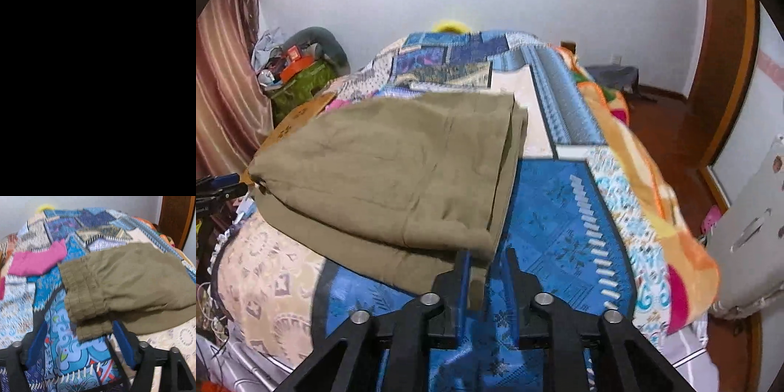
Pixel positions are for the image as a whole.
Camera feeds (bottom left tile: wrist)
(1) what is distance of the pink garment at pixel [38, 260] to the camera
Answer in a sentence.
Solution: In camera coordinates, the pink garment at pixel [38, 260] has a depth of 0.403 metres.
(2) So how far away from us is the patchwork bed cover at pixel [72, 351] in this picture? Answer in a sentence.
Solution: The z-distance from the camera to the patchwork bed cover at pixel [72, 351] is 0.152 metres.
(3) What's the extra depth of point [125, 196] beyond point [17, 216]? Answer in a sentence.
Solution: The range offset of point [125, 196] beyond point [17, 216] is 0.398 metres.
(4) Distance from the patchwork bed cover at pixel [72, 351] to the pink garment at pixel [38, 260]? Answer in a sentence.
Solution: Between the pink garment at pixel [38, 260] and the patchwork bed cover at pixel [72, 351], the distance is 0.388 metres.
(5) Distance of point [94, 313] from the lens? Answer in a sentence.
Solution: Point [94, 313] is at a depth of 0.157 metres.
